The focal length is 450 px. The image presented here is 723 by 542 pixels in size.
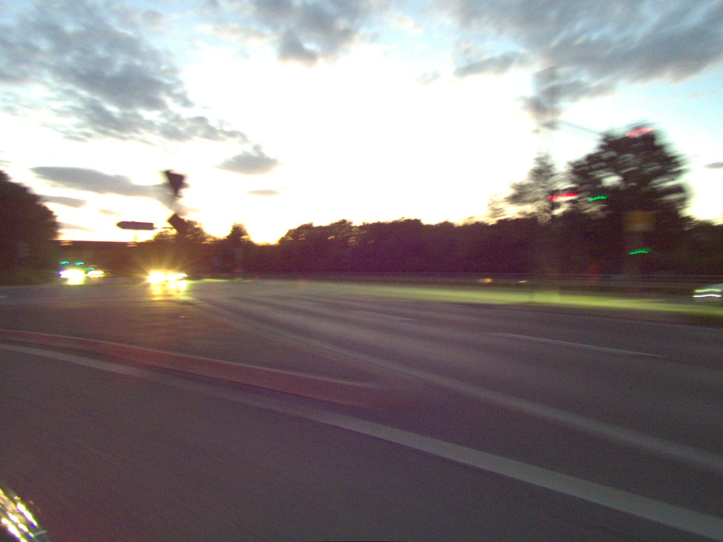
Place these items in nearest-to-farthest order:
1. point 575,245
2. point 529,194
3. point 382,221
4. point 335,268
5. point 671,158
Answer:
1. point 671,158
2. point 575,245
3. point 529,194
4. point 382,221
5. point 335,268

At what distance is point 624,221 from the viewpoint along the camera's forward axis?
3084 cm

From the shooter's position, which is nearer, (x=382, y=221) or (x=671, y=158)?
(x=671, y=158)

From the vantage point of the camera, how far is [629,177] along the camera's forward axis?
29.4 meters

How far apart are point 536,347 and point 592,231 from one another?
97.3ft

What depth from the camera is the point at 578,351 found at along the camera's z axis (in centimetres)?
724

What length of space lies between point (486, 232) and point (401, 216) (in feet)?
61.0

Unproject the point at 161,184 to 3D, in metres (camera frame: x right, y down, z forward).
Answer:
(-3.28, -1.37, 7.36)

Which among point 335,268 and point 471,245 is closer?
point 471,245

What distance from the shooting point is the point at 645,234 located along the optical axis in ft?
97.6

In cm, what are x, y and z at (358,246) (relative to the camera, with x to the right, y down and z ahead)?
(-36, -319, 6038)

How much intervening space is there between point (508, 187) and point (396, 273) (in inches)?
629

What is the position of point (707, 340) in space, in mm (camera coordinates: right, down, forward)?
(5982, 1167, 7826)

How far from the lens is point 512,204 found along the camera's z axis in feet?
135

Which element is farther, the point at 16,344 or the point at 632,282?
the point at 632,282

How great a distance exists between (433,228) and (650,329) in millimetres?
40460

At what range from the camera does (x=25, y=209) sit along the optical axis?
5489 centimetres

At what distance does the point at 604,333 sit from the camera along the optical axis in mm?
8830

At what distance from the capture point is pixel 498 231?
40857mm

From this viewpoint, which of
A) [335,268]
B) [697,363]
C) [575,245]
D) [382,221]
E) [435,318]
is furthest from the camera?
[335,268]

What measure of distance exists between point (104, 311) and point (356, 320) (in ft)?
25.8

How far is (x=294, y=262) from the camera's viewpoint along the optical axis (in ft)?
247

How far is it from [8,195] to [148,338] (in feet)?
190
